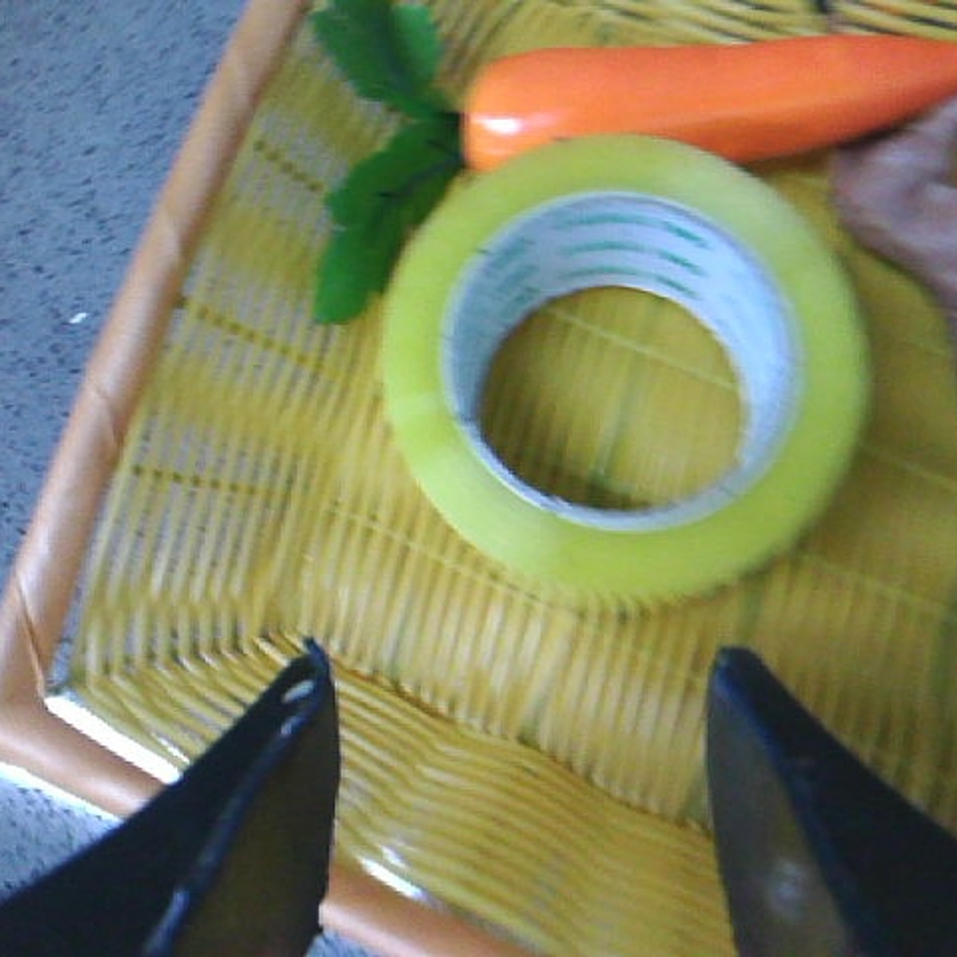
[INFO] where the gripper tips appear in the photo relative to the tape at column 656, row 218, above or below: below
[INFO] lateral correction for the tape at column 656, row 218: right
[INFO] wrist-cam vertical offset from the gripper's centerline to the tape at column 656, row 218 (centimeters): up by 4
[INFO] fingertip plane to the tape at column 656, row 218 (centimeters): 15
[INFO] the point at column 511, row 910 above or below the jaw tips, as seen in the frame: below
